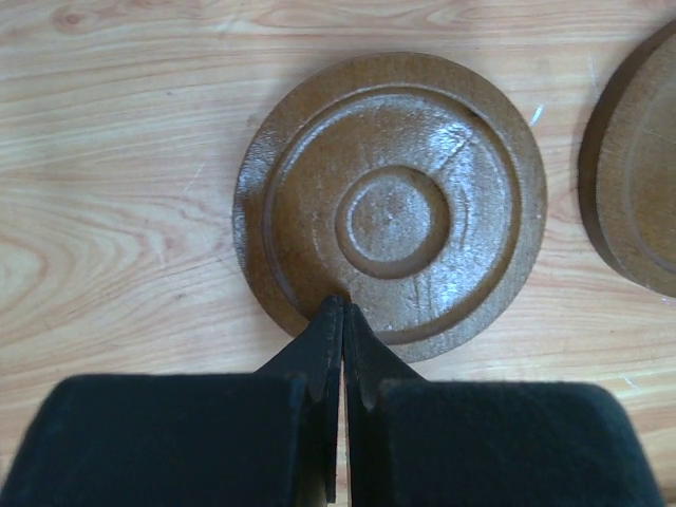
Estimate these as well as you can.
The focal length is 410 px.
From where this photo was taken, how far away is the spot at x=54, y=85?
12.8 centimeters
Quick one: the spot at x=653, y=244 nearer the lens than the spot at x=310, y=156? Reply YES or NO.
NO
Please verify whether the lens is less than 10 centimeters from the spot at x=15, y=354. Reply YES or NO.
NO
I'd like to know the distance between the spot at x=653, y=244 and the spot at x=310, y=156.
13.4 centimeters
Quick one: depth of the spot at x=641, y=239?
15.5 centimeters
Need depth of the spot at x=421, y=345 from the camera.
15.6 centimeters
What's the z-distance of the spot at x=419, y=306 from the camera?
15.2 centimeters
